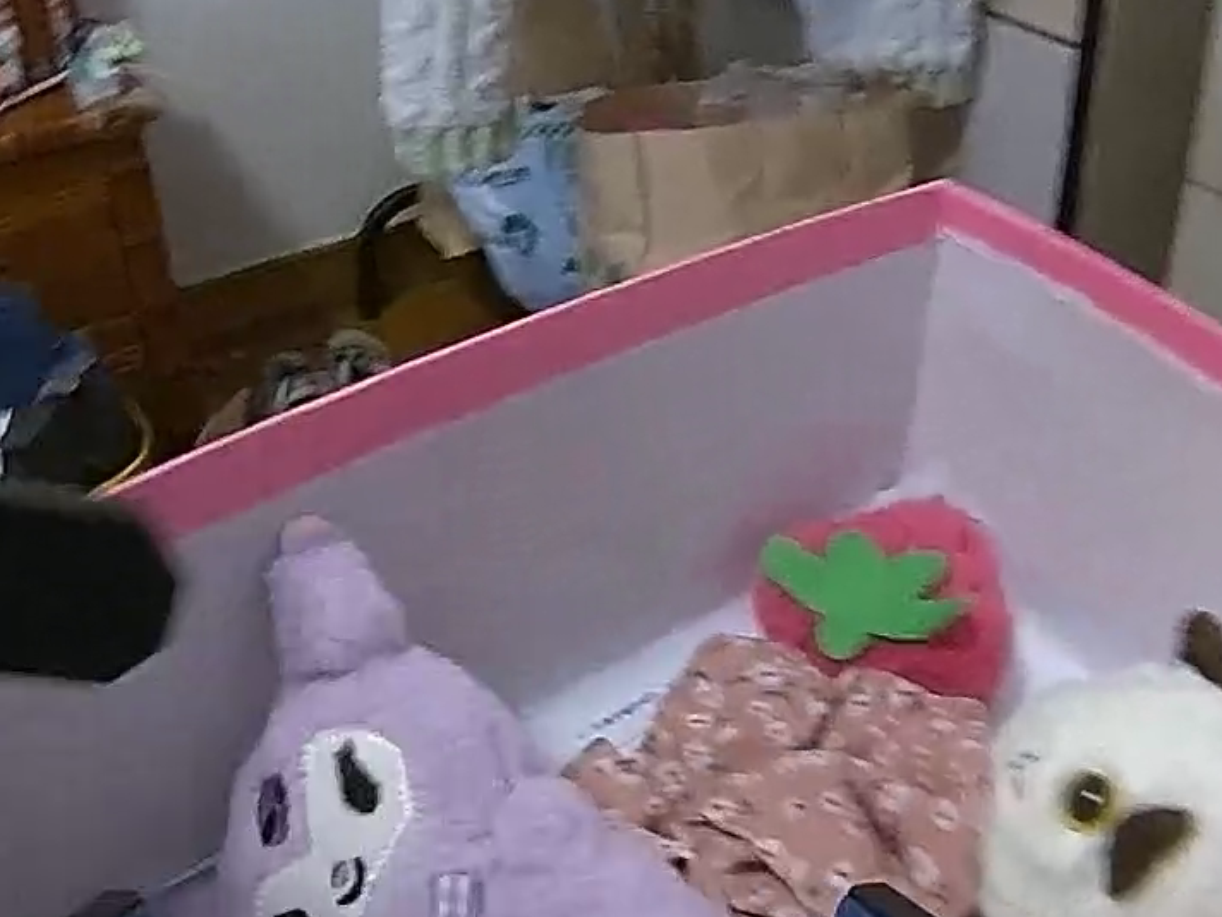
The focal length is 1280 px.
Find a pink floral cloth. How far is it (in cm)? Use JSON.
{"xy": [781, 771], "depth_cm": 24.2}
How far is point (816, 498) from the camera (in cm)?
33.1
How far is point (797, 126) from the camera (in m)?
1.080
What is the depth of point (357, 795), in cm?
23.3
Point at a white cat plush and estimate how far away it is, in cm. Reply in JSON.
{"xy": [1159, 823], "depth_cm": 20.5}
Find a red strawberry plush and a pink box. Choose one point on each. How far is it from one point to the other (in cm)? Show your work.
Red strawberry plush: pixel (884, 591), depth ≈ 29.2 cm
Pink box: pixel (541, 325), depth ≈ 24.7 cm
Gap in the image plane ≈ 9.7 cm
Depth gap = 29.2 - 24.7 = 4.5 cm
Straight-line distance = sqrt(gap in the image plane^2 + depth gap^2) = sqrt(9.7^2 + 4.5^2) = 10.7 cm
